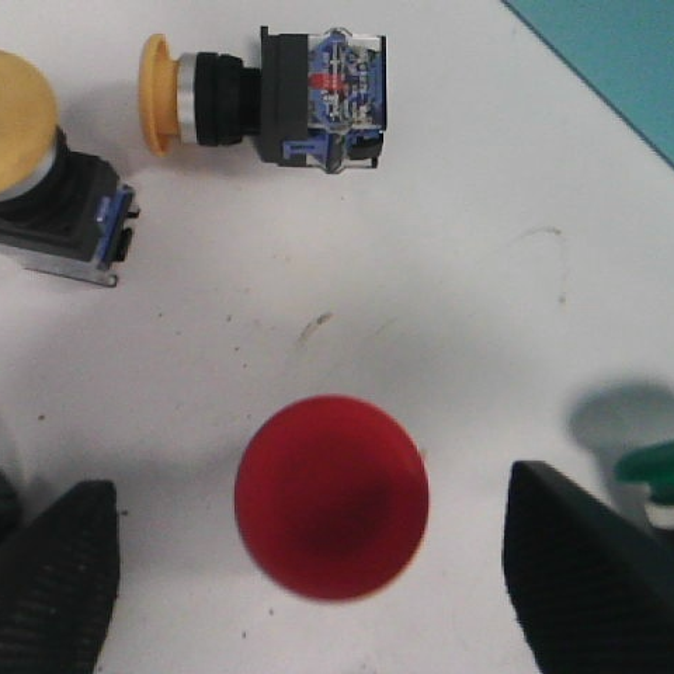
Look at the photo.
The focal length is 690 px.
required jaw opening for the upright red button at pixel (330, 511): 3.8 cm
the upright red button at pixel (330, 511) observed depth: 13.4 cm
